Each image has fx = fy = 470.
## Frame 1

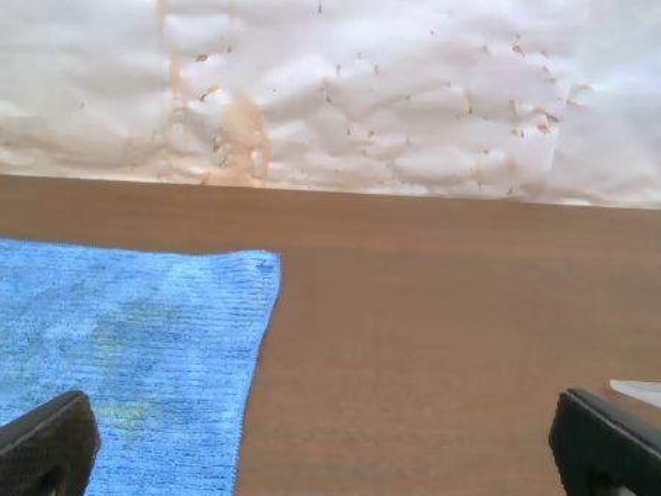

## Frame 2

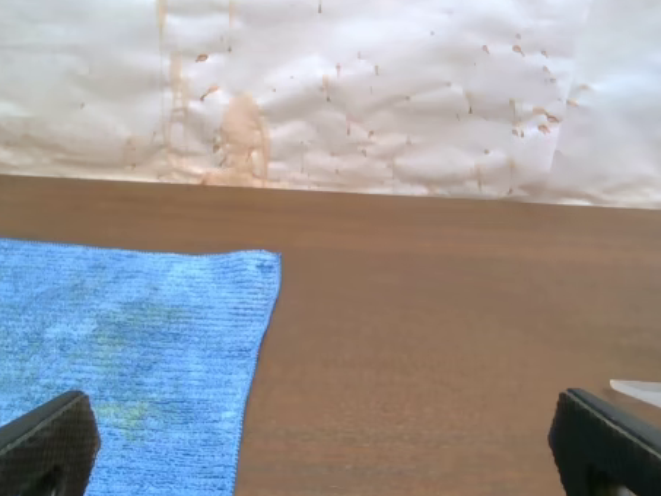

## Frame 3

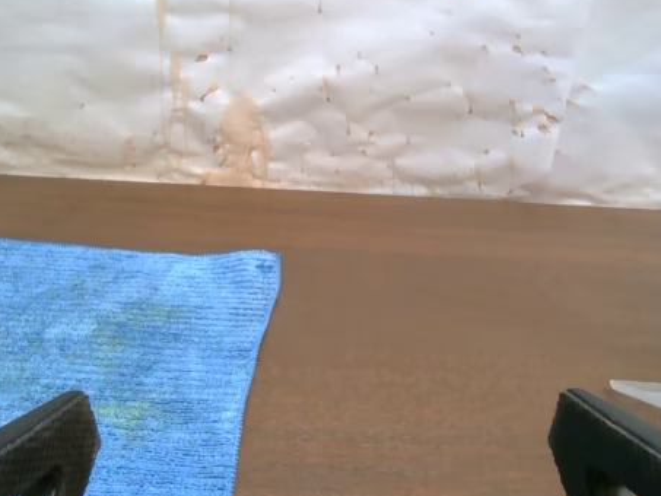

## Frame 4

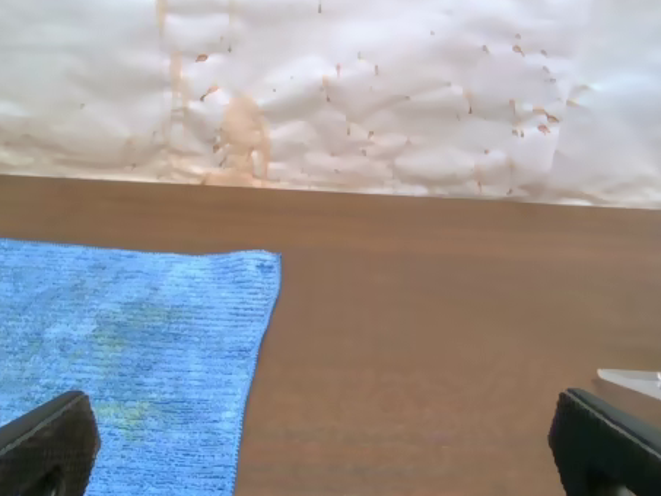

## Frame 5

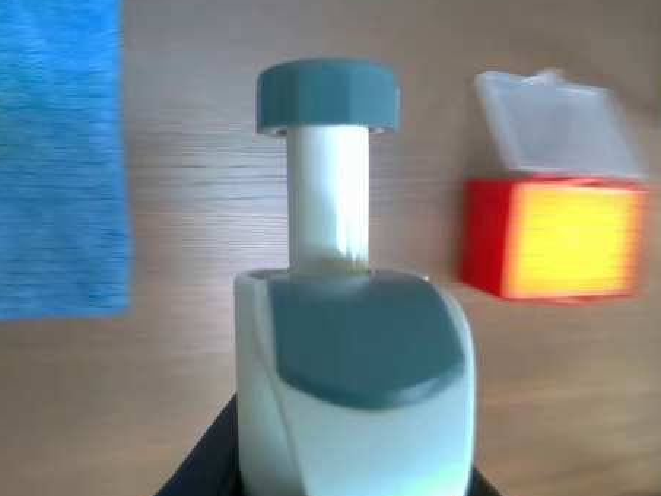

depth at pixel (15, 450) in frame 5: 282 mm
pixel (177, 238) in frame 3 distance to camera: 491 mm
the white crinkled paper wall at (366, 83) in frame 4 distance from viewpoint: 564 mm
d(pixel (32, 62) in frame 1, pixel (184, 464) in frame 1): 530 mm
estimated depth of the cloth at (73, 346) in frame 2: 342 mm
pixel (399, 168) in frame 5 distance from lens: 346 mm
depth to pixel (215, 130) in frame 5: 295 mm
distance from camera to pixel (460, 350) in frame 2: 370 mm
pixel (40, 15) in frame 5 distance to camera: 249 mm
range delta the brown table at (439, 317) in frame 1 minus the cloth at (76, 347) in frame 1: 65 mm
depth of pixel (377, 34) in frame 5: 324 mm
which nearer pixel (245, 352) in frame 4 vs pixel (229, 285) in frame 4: pixel (245, 352) in frame 4
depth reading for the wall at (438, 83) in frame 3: 563 mm
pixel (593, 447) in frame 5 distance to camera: 465 mm
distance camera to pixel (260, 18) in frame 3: 534 mm
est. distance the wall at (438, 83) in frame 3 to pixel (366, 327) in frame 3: 327 mm
